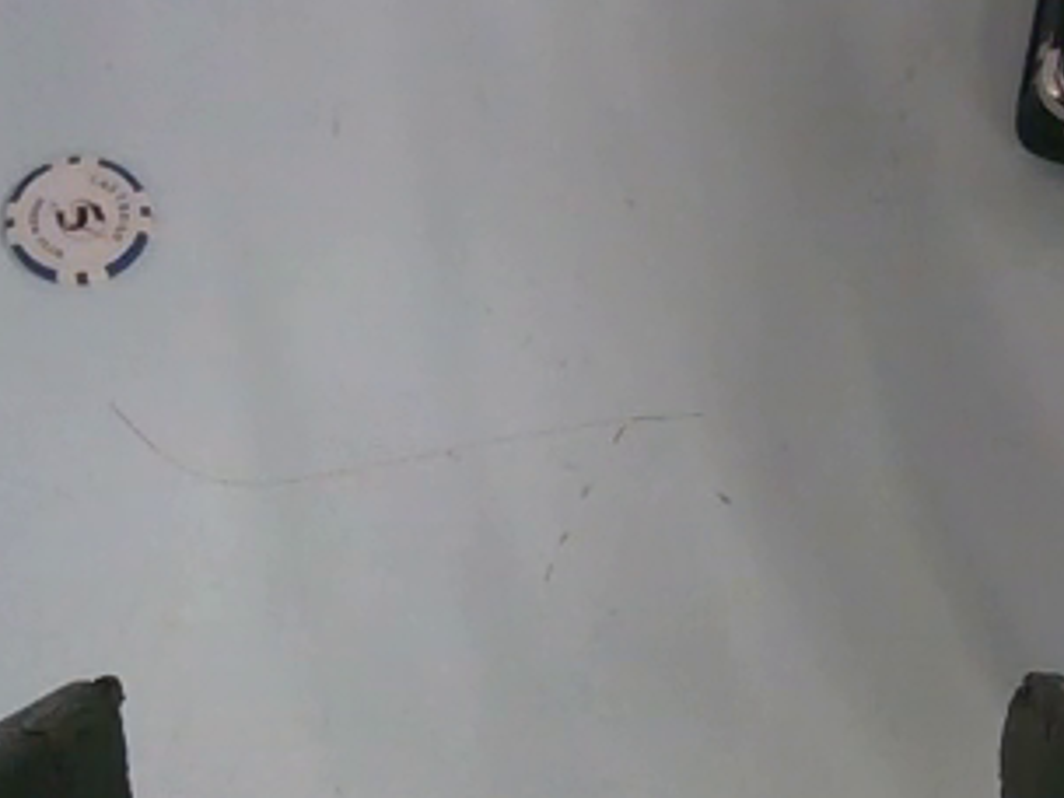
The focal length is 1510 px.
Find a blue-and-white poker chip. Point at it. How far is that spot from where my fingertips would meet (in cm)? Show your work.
Where the fingertips would meet: at (557, 717), depth: about 14.9 cm
Blue-and-white poker chip: at (75, 204), depth: about 42.6 cm
Ahead = object depth - fingertip depth = 42.6 - 14.9 = 27.7 cm
Right of the fingertips: about -14.0 cm
Down from the fingertips: about -11.0 cm
Distance = sqrt(ahead^2 + right^2 + down^2) = sqrt(27.7^2 + (-14.0)^2 + (-11.0)^2) = 32.9 cm
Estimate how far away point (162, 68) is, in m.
0.44
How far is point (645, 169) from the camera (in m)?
0.45
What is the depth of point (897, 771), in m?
0.40
